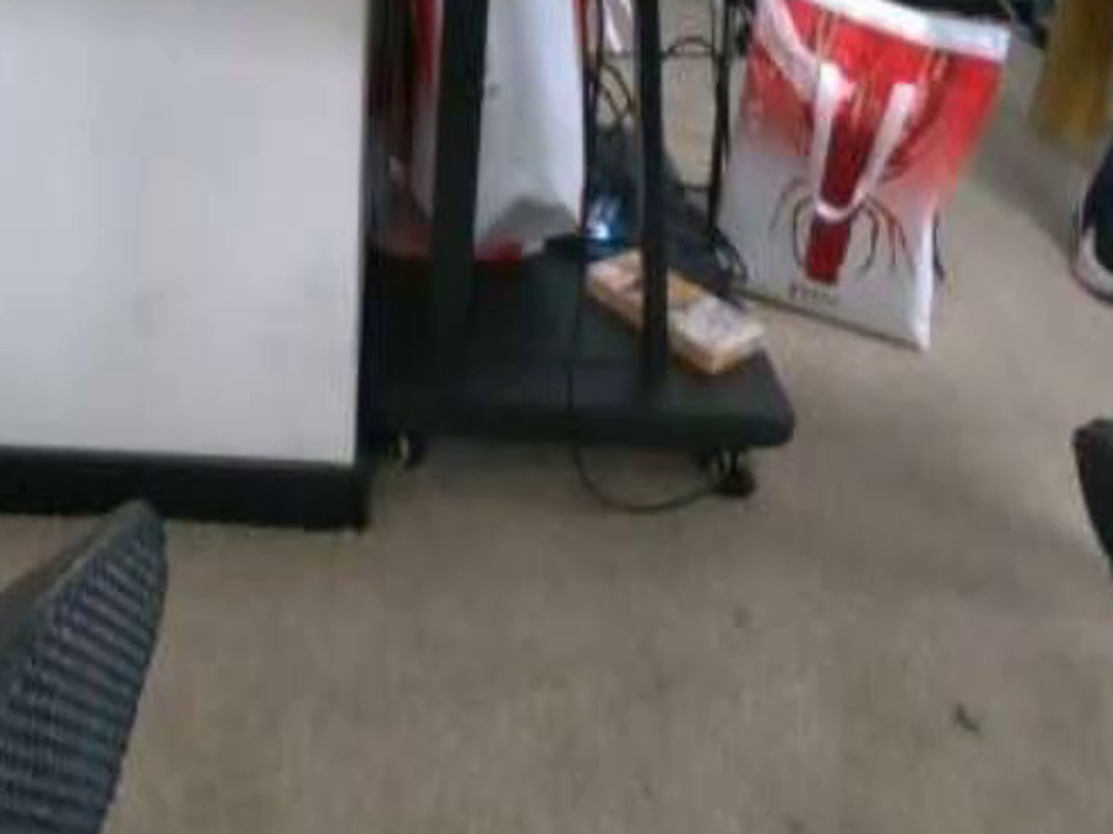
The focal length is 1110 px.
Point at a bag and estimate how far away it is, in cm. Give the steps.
Location: (873, 94)
Endpoints: (738, 126), (953, 184)
Span in the image = √((953 - 738)² + (184 - 126)²) = 223 px
Actual span ≈ 25.6 cm
Distance from the camera = focal length · actual span / span in the image = 1110 · 25.6 / 223 = 127.4 cm
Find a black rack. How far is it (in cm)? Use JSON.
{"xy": [479, 350], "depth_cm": 106.7}
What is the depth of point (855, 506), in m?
1.09
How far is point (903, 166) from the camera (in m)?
1.29
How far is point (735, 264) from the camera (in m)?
1.39
